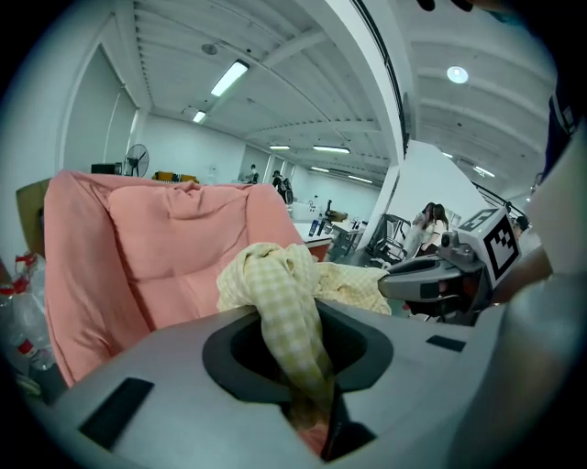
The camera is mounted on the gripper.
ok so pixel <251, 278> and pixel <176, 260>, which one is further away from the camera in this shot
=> Pixel <176, 260>.
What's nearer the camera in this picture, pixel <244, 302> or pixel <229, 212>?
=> Pixel <244, 302>.
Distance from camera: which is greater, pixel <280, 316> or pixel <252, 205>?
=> Pixel <252, 205>.
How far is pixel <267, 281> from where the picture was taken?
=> 9.0cm.
